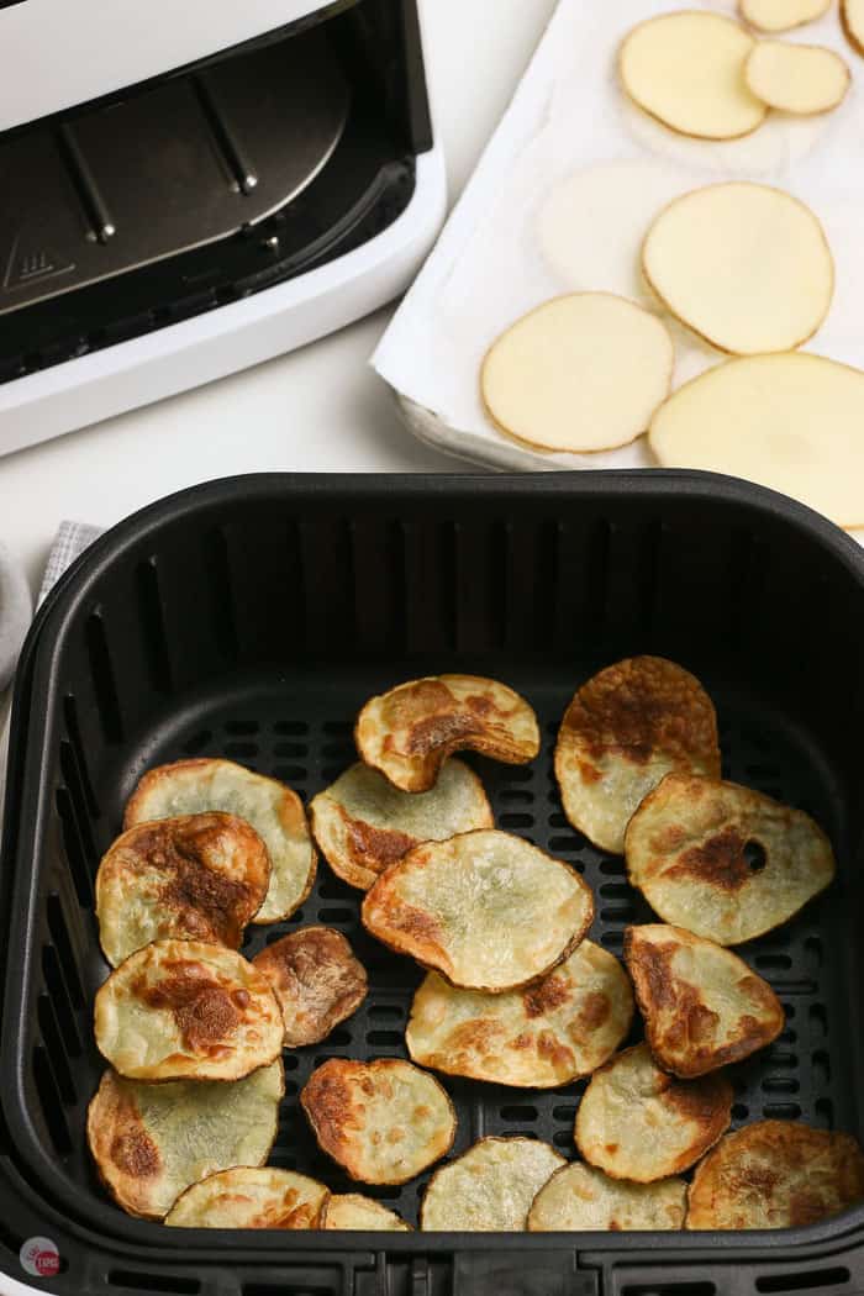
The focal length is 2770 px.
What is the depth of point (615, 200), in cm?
88.3
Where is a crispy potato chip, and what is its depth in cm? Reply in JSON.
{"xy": [480, 909], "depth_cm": 74.6}
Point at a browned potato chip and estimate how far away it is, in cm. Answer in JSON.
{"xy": [443, 727], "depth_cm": 77.4}
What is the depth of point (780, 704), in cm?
79.3
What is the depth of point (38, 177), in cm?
82.5
